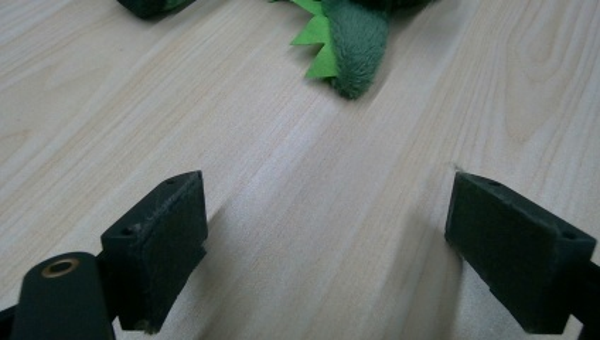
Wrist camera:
How far off is the garment at pixel (350, 48) from whoever took this picture? A rough figure will do. Spell it out. -> twelve centimetres
What's the z-distance of the spot at pixel (450, 313) from the camera? A rough figure will do. Spell it out. -> nine centimetres
distance camera the spot at pixel (456, 114)
A rough figure will do. Spell it out. -> thirteen centimetres
depth of the spot at pixel (171, 140)
A rough figure will do. Spell it out. -> twelve centimetres
Which is farther from the spot the photo was taken from, the spot at pixel (244, 108) or the spot at pixel (268, 251)? -> the spot at pixel (244, 108)
what depth is the spot at pixel (154, 106) at
A rough figure will do. Spell it out. -> thirteen centimetres
Please tell me the depth of the spot at pixel (531, 182) as seen from the camera. A rough figure will do. Spell it out. -> eleven centimetres
